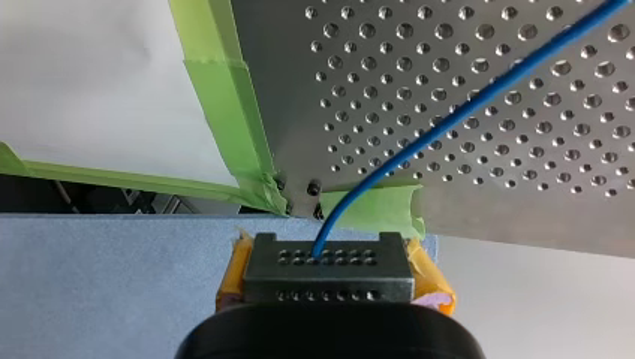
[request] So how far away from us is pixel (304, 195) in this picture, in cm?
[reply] approx. 37.2 centimeters
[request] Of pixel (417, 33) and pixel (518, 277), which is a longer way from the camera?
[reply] pixel (518, 277)
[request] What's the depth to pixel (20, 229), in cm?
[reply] approx. 44.2 centimeters
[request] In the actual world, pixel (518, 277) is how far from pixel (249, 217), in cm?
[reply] approx. 47.1 centimeters
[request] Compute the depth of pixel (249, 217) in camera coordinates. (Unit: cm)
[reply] approx. 40.8 centimeters
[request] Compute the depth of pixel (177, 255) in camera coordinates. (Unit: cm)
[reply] approx. 43.9 centimeters
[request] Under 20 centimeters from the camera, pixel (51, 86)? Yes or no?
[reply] no
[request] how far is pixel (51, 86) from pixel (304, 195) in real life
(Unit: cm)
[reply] approx. 21.7 centimeters
